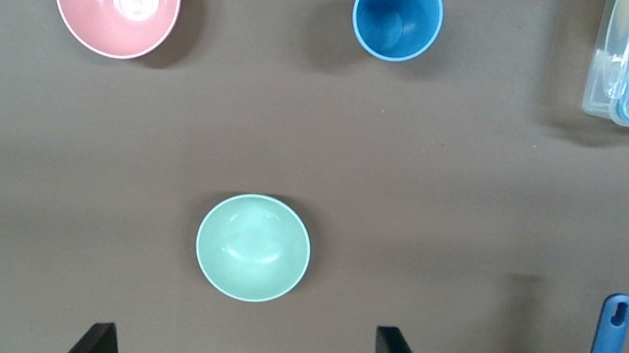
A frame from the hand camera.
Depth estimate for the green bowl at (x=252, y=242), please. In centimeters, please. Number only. 57.6
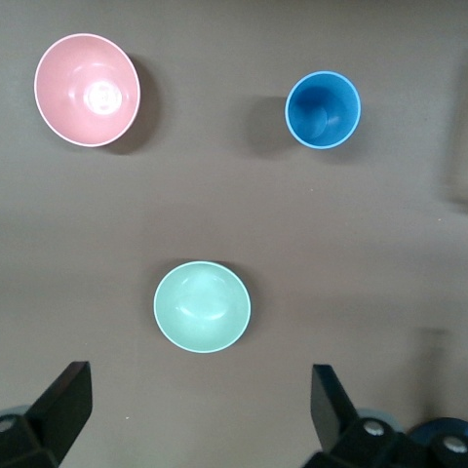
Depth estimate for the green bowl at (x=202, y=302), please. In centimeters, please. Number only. 57.7
